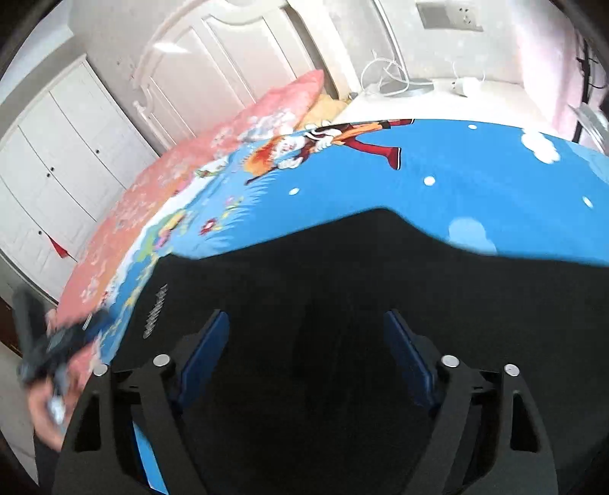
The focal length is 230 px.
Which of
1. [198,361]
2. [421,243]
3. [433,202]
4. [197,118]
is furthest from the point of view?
[197,118]

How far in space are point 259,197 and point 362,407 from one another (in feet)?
0.976

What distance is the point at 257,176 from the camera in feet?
1.240

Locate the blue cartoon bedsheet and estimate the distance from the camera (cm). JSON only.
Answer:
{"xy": [475, 178], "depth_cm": 18.5}

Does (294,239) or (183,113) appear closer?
(294,239)

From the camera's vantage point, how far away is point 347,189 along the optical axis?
256 millimetres

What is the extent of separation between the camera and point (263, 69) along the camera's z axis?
0.640 meters

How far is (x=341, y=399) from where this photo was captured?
115 mm

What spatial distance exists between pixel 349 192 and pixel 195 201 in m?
0.395

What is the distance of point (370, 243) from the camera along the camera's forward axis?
167 mm

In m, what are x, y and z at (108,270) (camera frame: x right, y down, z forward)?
(-0.651, 0.060, 0.559)

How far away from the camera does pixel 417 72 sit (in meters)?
0.466

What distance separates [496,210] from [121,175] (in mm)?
2243

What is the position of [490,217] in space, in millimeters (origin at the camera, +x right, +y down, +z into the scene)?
(161, -30, 157)

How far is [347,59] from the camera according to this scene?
52.1 centimetres

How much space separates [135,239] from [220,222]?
42.4 cm

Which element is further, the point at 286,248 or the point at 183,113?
the point at 183,113

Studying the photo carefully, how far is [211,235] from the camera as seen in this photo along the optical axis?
1.070 ft
